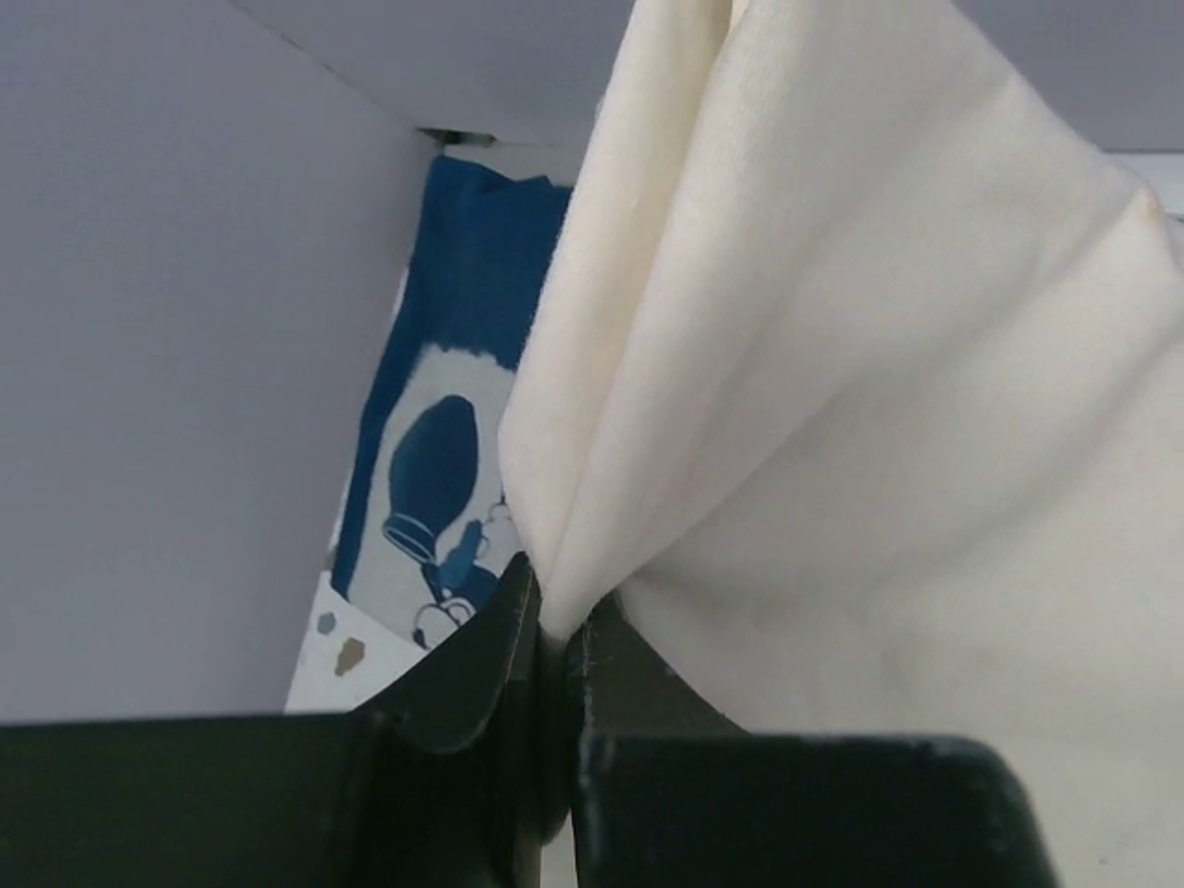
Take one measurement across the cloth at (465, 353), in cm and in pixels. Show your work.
True span ≈ 20.8 cm
Endpoints: (410, 639), (500, 176)
Span in the image = √((500 - 410)² + (639 - 176)²) = 472 px
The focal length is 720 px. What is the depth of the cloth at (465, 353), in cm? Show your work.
Depth = focal length · true span / span in the image = 720 · 20.8 / 472 = 31.7 cm
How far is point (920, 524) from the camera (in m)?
0.178
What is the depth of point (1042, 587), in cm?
18.7
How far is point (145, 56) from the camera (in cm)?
29.1
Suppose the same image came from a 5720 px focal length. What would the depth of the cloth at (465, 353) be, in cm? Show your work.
Depth = focal length · true span / span in the image = 5720 · 20.8 / 472 = 252.1 cm
